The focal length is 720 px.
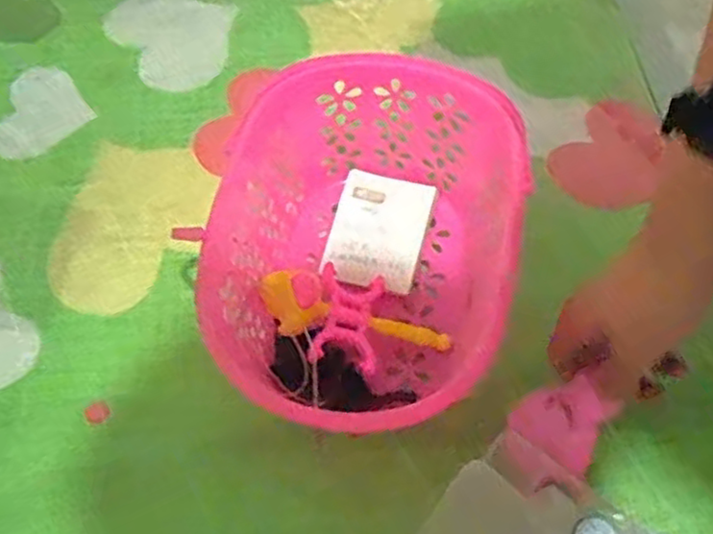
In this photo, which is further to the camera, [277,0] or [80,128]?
[277,0]

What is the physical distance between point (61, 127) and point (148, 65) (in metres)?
0.103

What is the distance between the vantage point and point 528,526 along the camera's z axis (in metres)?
0.453

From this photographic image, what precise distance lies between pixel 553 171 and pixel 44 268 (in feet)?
1.433

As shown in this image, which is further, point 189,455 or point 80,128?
point 80,128

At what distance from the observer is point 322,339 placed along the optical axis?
1.599 ft

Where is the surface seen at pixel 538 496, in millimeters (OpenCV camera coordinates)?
(116, 147, 459)

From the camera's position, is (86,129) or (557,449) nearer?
(557,449)

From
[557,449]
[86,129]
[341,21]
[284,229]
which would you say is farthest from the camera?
[341,21]

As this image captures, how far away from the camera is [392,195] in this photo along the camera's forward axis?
1.879ft

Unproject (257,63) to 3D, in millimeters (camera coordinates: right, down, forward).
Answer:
(-95, -195, 687)

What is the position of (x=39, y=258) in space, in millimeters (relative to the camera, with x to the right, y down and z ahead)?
(-245, -6, 555)

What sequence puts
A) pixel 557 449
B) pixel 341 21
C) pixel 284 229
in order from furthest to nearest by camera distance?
pixel 341 21 → pixel 284 229 → pixel 557 449

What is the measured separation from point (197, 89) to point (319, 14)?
0.500ft

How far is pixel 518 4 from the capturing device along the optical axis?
2.431 ft

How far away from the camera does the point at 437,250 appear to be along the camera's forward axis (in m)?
0.575

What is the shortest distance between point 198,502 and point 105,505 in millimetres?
60

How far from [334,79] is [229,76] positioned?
0.206m

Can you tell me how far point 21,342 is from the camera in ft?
1.711

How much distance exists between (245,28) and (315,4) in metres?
0.076

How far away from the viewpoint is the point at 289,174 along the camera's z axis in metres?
0.544

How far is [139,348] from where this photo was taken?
53.0cm

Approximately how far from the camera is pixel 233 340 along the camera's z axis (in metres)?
0.416
